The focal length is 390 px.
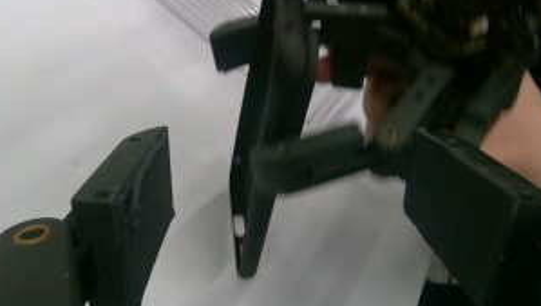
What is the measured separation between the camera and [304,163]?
0.465ft

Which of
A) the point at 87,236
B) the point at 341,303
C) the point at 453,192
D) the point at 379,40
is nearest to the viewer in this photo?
the point at 87,236

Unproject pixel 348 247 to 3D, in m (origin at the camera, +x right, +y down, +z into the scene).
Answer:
(0.059, 0.073, 0.307)

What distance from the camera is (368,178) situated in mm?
354

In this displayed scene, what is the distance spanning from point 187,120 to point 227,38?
0.113m

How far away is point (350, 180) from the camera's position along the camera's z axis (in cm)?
34.4

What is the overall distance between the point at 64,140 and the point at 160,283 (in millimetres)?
111

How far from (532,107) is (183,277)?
0.223m

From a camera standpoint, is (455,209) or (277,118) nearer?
(455,209)

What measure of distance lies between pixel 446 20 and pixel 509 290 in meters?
0.128

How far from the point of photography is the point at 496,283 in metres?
0.077

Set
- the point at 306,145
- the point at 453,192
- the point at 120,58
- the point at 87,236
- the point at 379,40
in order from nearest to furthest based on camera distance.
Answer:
the point at 87,236 → the point at 453,192 → the point at 306,145 → the point at 379,40 → the point at 120,58

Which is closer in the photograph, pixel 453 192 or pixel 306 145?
pixel 453 192

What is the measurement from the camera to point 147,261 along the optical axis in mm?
85

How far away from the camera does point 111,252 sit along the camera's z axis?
0.234 ft

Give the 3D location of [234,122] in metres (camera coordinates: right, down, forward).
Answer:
(-0.030, -0.025, 0.318)

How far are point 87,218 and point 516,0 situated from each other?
0.548 feet

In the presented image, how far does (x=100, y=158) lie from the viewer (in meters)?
0.253

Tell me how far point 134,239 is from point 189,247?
17.9cm

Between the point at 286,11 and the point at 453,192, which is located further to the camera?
the point at 286,11

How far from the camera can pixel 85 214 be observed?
0.069 m

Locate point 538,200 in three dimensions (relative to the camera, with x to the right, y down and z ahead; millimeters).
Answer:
(48, 8, 73)

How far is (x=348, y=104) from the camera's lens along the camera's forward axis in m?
0.395
